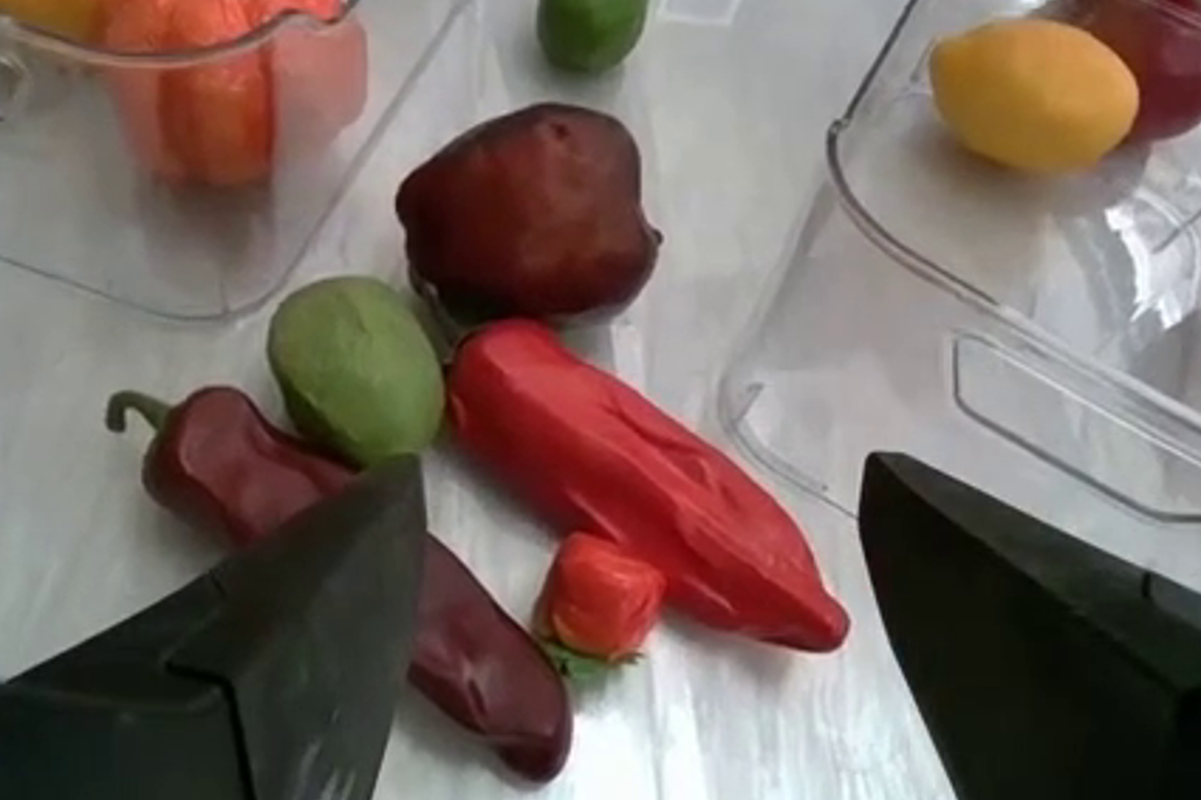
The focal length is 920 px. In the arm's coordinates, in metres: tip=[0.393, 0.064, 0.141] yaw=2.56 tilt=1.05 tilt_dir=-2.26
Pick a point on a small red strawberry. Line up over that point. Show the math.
Small red strawberry: pixel (600, 597)
Spot straight below the gripper: (502, 785)
Offset right in the picture: about 0.019 m
Offset up in the picture: about 0.038 m
Picture right, in the arm's axes = (cos(yaw), sin(yaw)) = (cos(2.56), sin(2.56)) = (-0.836, 0.549)
Picture up, in the arm's axes = (-sin(yaw), cos(yaw)) = (-0.549, -0.836)
Move = offset right * picture right + offset up * picture up = 0.019 * (-0.836, 0.549) + 0.038 * (-0.549, -0.836) = (-0.037, -0.021) m
New position = tip + move = (0.393, 0.064) + (-0.037, -0.021) = (0.356, 0.043) m
Distance to move = sqrt((-0.037)^2 + (-0.021)^2) = 0.043 m
Lined up before the move (within 0.02 m)? 0.043 >= 0.02, so no
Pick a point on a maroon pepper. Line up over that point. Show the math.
Maroon pepper: pixel (476, 657)
Spot straight below the gripper: (502, 785)
Offset right in the picture: about -0.010 m
Offset up in the picture: about 0.021 m
Picture right, in the arm's axes = (cos(yaw), sin(yaw)) = (cos(2.56), sin(2.56)) = (-0.836, 0.549)
Picture up, in the arm's axes = (-sin(yaw), cos(yaw)) = (-0.549, -0.836)
Move = offset right * picture right + offset up * picture up = -0.010 * (-0.836, 0.549) + 0.021 * (-0.549, -0.836) = (-0.003, -0.023) m
New position = tip + move = (0.393, 0.064) + (-0.003, -0.023) = (0.390, 0.041) m
Distance to move = sqrt((-0.003)^2 + (-0.023)^2) = 0.023 m
Lined up before the move (within 0.02 m)? 0.023 >= 0.02, so no
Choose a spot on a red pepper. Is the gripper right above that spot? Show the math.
Red pepper: pixel (634, 473)
Spot straight below the gripper: (502, 785)
Offset right in the picture: about 0.028 m
Offset up in the picture: about 0.070 m
Picture right, in the arm's axes = (cos(yaw), sin(yaw)) = (cos(2.56), sin(2.56)) = (-0.836, 0.549)
Picture up, in the arm's axes = (-sin(yaw), cos(yaw)) = (-0.549, -0.836)
Move = offset right * picture right + offset up * picture up = 0.028 * (-0.836, 0.549) + 0.070 * (-0.549, -0.836) = (-0.062, -0.043) m
New position = tip + move = (0.393, 0.064) + (-0.062, -0.043) = (0.331, 0.021) m
Distance to move = sqrt((-0.062)^2 + (-0.043)^2) = 0.075 m
Lined up (within 0.02 m)? 0.075 >= 0.02, so no
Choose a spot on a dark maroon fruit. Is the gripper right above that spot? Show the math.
Dark maroon fruit: pixel (527, 210)
Spot straight below the gripper: (502, 785)
Offset right in the picture: about -0.006 m, ignoring height (the point only appears right of the landing spot because of the viewpoint)
Offset up in the picture: about 0.130 m
Picture right, in the arm's axes = (cos(yaw), sin(yaw)) = (cos(2.56), sin(2.56)) = (-0.836, 0.549)
Picture up, in the arm's axes = (-sin(yaw), cos(yaw)) = (-0.549, -0.836)
Move = offset right * picture right + offset up * picture up = -0.006 * (-0.836, 0.549) + 0.130 * (-0.549, -0.836) = (-0.066, -0.112) m
New position = tip + move = (0.393, 0.064) + (-0.066, -0.112) = (0.327, -0.048) m
Distance to move = sqrt((-0.066)^2 + (-0.112)^2) = 0.130 m
Lined up (within 0.02 m)? 0.130 >= 0.02, so no
